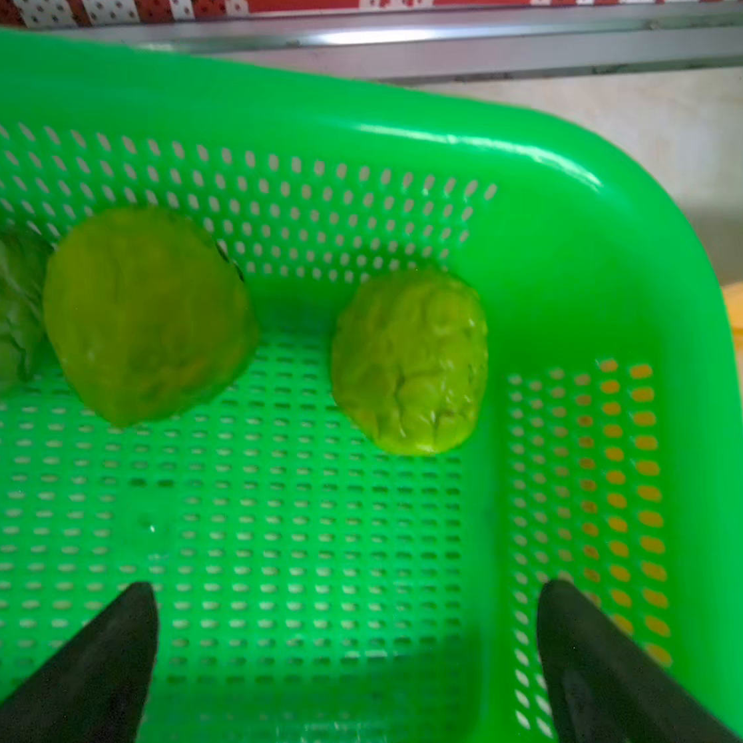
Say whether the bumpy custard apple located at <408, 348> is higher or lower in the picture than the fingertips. higher
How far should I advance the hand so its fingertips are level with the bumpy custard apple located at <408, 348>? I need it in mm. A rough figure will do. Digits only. 72
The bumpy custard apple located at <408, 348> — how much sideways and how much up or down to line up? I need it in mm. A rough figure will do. right by 21, up by 22
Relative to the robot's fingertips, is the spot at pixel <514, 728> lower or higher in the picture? lower
